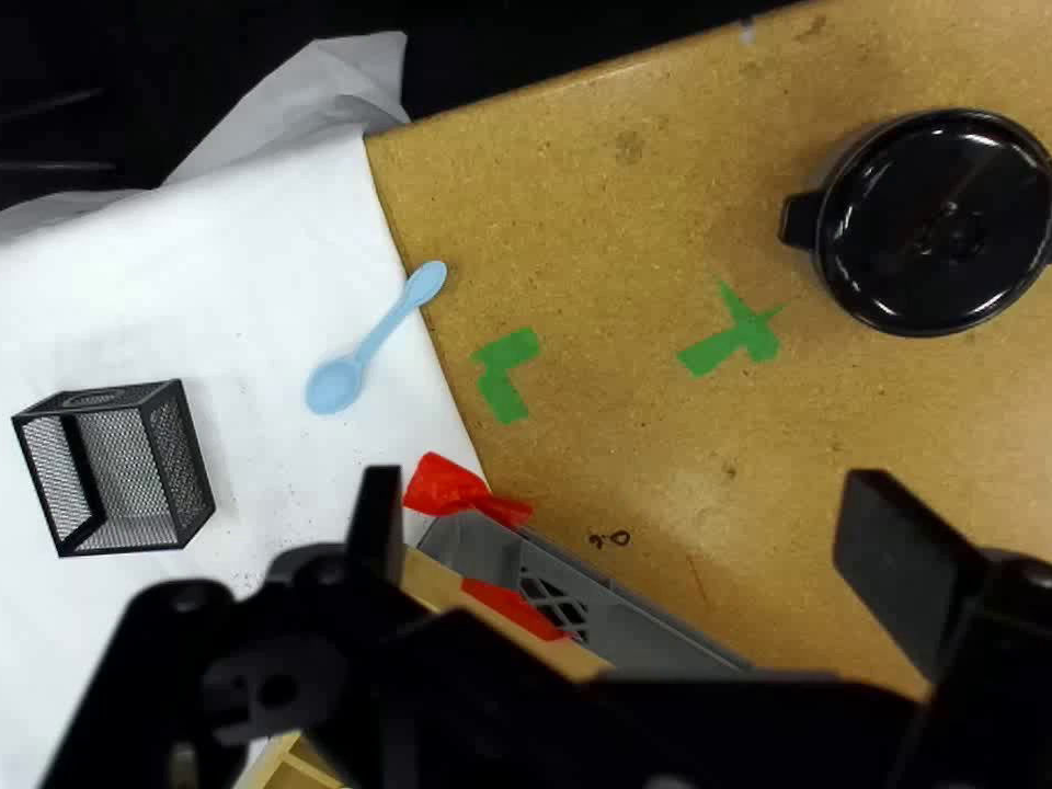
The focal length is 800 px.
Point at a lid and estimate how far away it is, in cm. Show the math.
Location: (936, 197)
Edge pixels: (869, 134), (1000, 312)
Size in pixels = √((1000 − 869)² + (312 − 134)²) = 221 px
Physical size ≈ 12.3 cm
Distance = focal length × physical size ÷ size in pixels = 800 × 12.3 ÷ 221 = 44.5 cm
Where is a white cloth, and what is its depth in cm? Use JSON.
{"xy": [269, 241], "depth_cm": 55.9}
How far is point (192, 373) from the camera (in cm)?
60.0
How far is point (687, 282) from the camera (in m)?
0.536
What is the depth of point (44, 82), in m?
1.297
